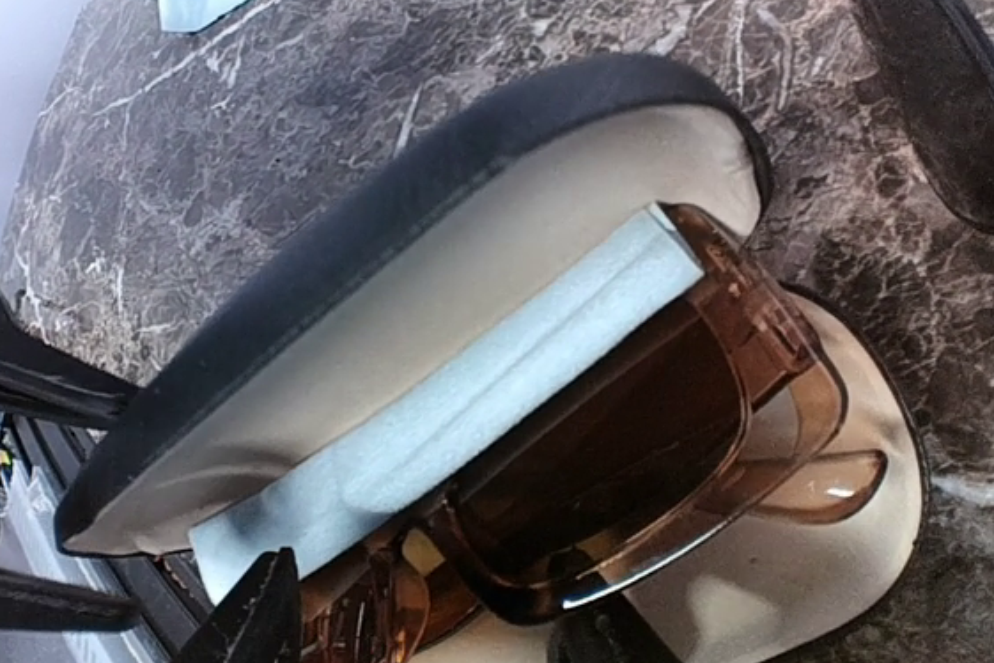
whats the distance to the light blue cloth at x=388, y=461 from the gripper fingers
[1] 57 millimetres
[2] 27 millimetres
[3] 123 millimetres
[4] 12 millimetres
2
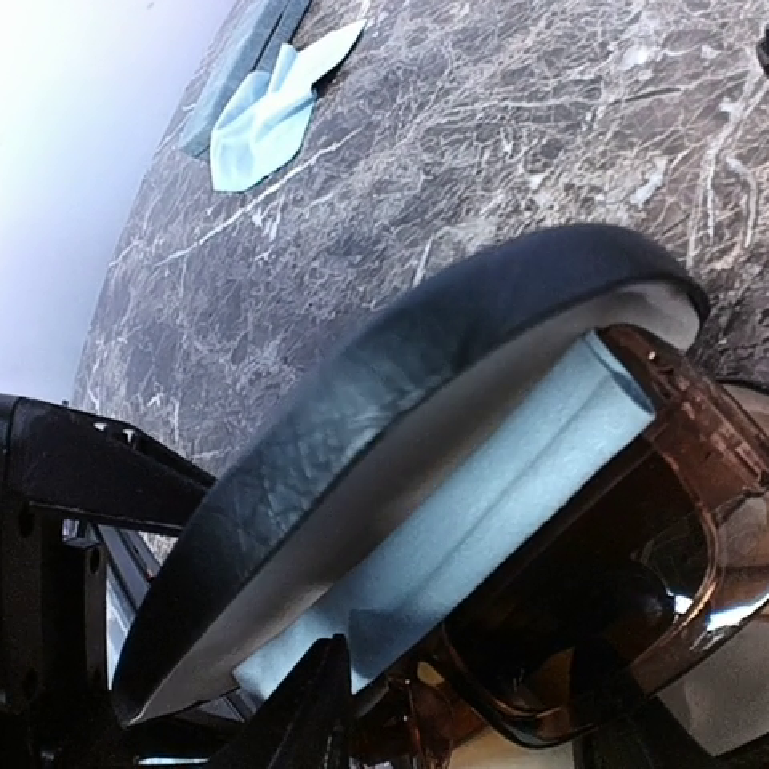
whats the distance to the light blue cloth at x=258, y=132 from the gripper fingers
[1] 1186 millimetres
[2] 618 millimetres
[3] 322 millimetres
3
